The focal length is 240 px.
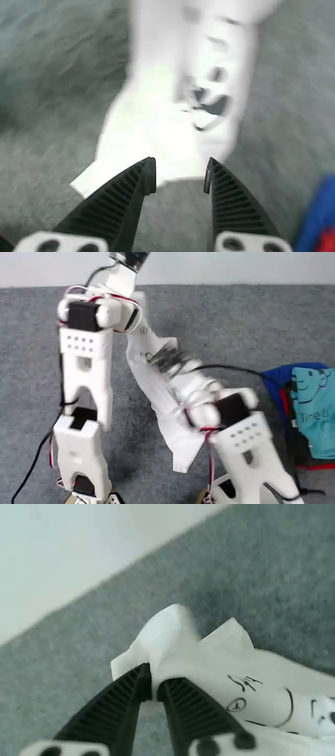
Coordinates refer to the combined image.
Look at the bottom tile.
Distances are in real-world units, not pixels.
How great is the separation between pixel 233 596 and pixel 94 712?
28.7cm

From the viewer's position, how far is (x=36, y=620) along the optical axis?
0.413 metres

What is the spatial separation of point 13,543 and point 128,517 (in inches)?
6.02

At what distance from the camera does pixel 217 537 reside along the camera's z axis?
1.248 feet

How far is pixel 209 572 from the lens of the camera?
0.362 m

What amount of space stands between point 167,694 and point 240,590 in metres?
0.267

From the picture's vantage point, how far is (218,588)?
0.350m

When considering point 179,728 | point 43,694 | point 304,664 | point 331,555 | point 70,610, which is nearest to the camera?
point 179,728

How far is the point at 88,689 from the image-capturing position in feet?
1.140

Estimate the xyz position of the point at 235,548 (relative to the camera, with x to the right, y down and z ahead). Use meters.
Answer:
(0.106, -0.126, 0.365)

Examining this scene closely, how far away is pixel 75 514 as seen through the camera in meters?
0.299

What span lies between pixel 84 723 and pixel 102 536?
0.312 m

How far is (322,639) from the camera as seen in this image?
292 mm

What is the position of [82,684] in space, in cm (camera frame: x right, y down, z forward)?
(-12.5, 8.0, 35.2)

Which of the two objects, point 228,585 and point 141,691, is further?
point 228,585

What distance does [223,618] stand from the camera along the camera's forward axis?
33.2cm

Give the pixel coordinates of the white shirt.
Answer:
[220,656]
